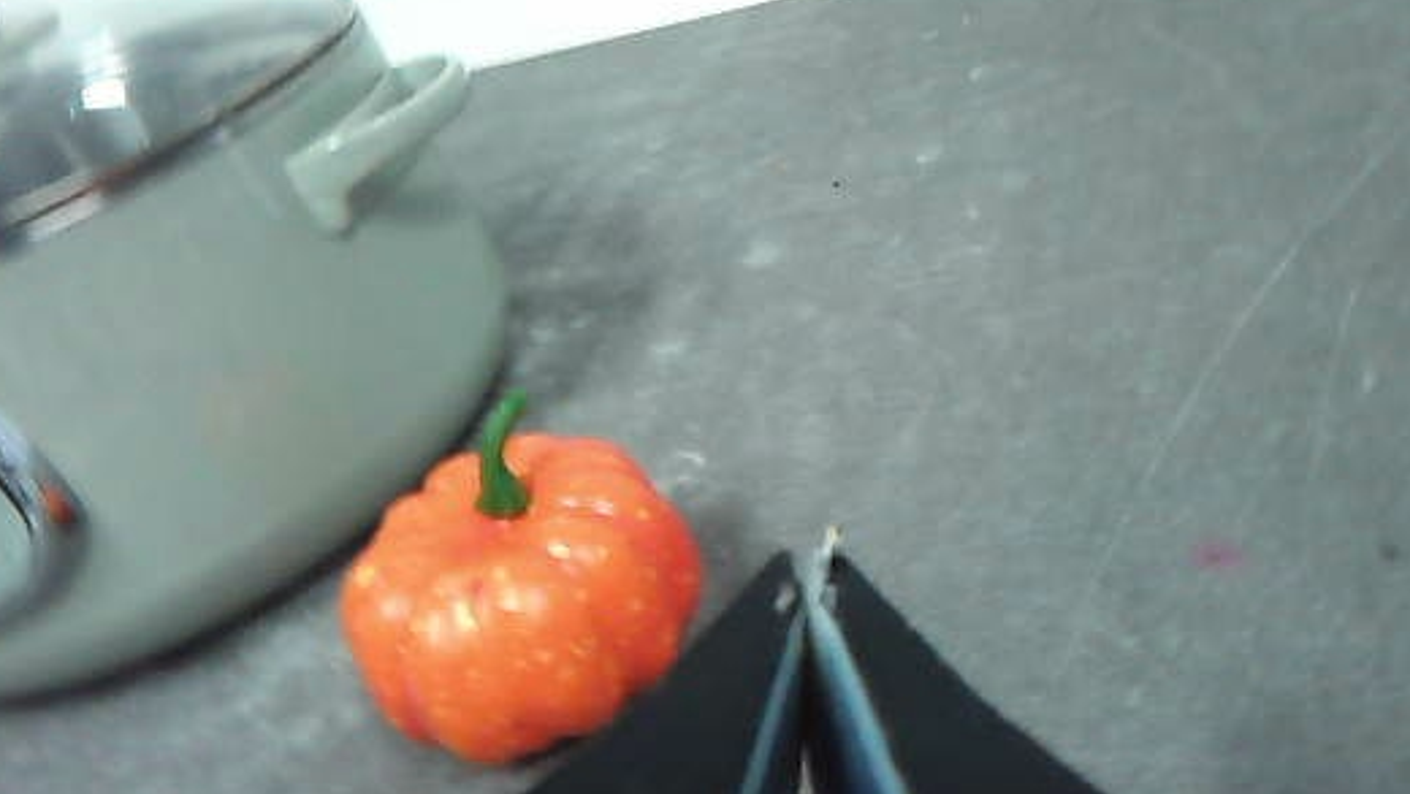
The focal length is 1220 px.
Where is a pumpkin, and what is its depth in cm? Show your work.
Position in the image: (519, 608)
Edges: (389, 722), (647, 478)
Apparent size = sqrt((647 - 389)^2 + (722 - 478)^2) = 355 px
Physical size ≈ 8.1 cm
Distance from the camera = focal length * physical size / apparent size = 1220 * 8.1 / 355 = 27.8 cm
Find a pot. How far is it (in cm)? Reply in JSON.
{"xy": [177, 378], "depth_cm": 32.4}
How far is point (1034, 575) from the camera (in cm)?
30.0
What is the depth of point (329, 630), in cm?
36.0
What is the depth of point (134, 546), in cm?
33.0
